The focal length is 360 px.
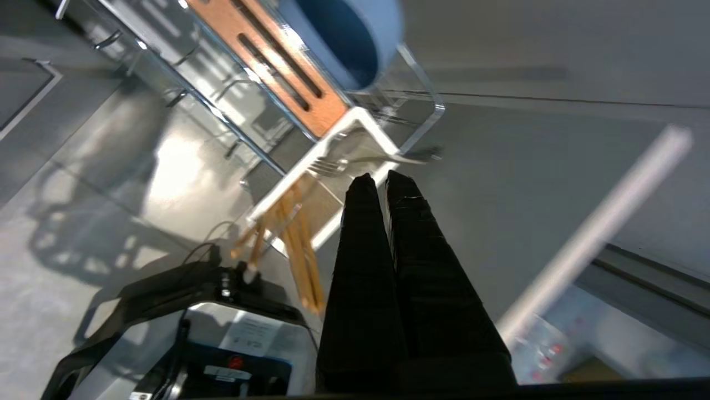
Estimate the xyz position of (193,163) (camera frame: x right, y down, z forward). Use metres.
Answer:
(-0.370, -0.088, 0.841)

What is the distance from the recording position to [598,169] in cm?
24.0

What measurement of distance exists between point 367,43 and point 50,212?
2.717 ft

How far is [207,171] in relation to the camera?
855mm

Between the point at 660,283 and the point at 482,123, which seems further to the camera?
the point at 660,283

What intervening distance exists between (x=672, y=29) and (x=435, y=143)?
19.4 centimetres

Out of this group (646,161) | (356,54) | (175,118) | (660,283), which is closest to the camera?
(646,161)

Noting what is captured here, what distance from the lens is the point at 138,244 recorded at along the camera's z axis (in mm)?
851

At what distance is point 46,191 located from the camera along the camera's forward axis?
76.9cm

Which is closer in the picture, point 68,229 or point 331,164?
point 331,164

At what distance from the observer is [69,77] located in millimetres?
404

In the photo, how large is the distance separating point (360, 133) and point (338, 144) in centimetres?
2.7

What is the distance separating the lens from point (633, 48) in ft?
0.919

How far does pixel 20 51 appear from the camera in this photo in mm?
307

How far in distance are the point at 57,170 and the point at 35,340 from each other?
409 millimetres

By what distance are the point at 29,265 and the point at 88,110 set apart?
1.281 ft

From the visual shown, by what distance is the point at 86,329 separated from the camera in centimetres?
86.2

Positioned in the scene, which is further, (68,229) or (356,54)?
(68,229)

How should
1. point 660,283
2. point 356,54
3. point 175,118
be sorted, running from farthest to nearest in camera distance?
point 175,118 → point 660,283 → point 356,54

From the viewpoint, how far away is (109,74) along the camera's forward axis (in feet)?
2.017

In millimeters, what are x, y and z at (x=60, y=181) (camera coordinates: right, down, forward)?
(-627, -41, 772)

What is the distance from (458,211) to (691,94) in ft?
0.653

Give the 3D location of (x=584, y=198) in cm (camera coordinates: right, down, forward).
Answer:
(15.3, -0.2, 23.4)
